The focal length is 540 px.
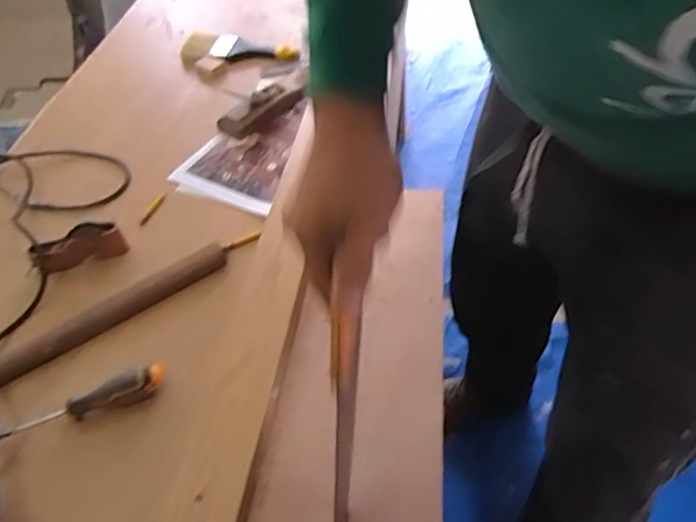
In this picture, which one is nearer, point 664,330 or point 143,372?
point 664,330

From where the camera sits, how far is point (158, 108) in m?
0.964

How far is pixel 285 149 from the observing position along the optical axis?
86.4 cm

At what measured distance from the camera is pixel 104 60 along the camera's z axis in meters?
1.094

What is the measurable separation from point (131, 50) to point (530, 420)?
1.147m

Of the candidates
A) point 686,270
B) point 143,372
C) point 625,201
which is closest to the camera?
point 686,270

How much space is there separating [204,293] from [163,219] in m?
0.159

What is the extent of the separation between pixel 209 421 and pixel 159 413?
0.218 ft

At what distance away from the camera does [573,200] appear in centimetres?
55.2

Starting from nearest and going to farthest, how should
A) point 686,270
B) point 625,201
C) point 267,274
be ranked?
point 686,270 → point 625,201 → point 267,274

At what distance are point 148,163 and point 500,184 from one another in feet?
1.774

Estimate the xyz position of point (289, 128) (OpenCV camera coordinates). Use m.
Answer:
(-0.096, -0.220, 0.904)

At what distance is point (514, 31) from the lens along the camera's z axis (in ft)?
0.908

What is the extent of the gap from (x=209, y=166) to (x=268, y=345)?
1.254 ft

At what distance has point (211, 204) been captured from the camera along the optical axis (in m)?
0.784

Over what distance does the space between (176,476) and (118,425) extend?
0.100 meters

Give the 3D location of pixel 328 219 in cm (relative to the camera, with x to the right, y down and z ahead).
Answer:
(-1.3, -2.8, 37.7)

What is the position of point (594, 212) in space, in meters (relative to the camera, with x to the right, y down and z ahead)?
(0.251, -0.049, 0.539)

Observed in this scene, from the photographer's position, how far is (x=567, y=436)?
0.544 metres

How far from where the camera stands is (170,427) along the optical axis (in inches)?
21.70

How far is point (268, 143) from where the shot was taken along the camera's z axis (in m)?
0.881

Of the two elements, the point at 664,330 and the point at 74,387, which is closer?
the point at 664,330
